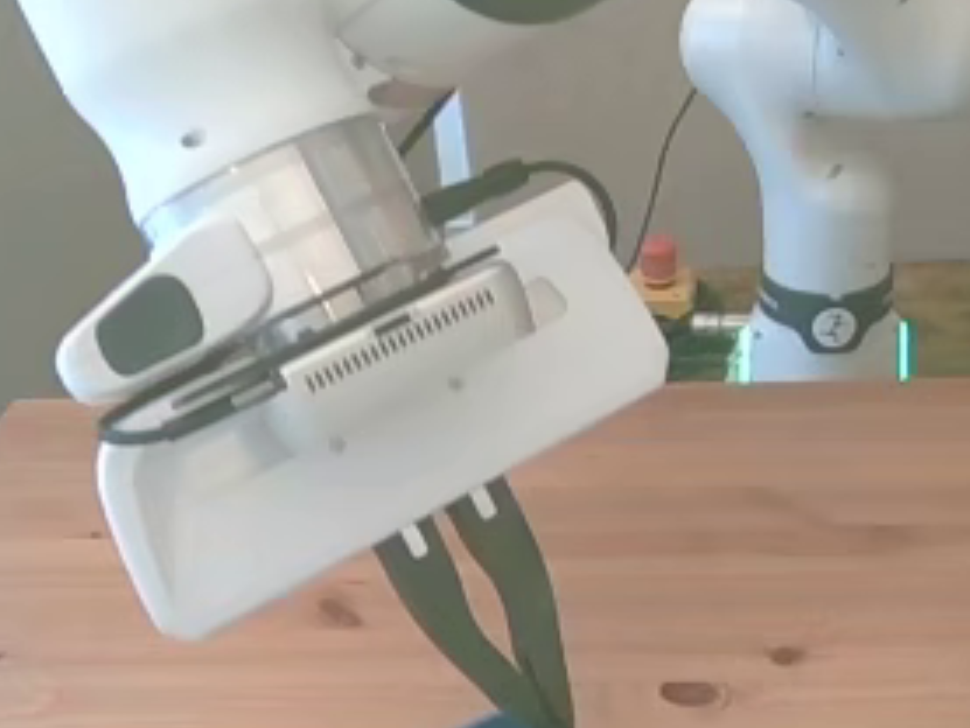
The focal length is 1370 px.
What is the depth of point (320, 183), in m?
0.42
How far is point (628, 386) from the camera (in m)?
0.49
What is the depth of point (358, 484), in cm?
45.2
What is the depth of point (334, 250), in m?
0.42
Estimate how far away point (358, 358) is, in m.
0.45
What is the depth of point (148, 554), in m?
0.43
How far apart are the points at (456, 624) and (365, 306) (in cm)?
11.4
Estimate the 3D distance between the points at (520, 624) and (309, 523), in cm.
8.3
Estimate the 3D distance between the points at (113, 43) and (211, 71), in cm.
2.9
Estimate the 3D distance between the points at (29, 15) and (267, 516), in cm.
16.9
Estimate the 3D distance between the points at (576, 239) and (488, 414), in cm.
6.9
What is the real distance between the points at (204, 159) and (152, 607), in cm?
13.9
